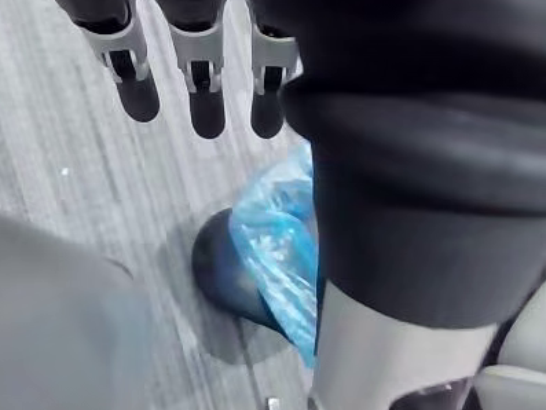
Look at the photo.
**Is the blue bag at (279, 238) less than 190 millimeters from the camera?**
No

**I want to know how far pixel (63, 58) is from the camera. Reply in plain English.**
Relative to the camera, pixel (63, 58) sits at a depth of 584 millimeters.

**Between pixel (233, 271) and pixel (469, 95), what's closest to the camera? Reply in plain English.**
Of pixel (233, 271) and pixel (469, 95), the camera is closer to pixel (469, 95).

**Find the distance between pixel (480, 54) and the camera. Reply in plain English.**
The distance from the camera to pixel (480, 54) is 47 millimeters.

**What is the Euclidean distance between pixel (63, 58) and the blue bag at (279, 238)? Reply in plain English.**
The 3D distance between pixel (63, 58) and the blue bag at (279, 238) comes to 431 millimeters.

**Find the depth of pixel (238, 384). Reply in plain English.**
Seen from the camera, pixel (238, 384) lies at a depth of 685 millimeters.

